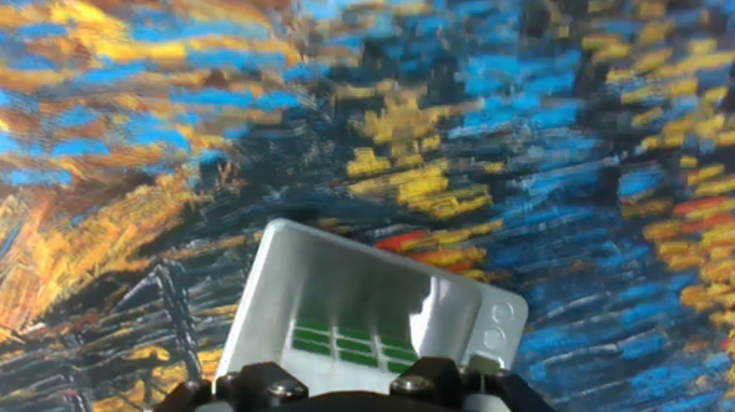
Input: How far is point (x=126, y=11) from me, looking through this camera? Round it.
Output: approximately 30 centimeters
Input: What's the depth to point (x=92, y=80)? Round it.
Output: approximately 30 centimeters
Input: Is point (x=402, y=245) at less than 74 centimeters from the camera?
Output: yep
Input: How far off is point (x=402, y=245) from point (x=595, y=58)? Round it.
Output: approximately 13 centimeters
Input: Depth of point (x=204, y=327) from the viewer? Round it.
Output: approximately 31 centimeters
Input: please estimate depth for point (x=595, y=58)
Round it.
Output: approximately 32 centimeters
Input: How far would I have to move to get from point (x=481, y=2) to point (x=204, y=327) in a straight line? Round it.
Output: approximately 20 centimeters
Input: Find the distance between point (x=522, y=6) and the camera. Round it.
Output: approximately 32 centimeters
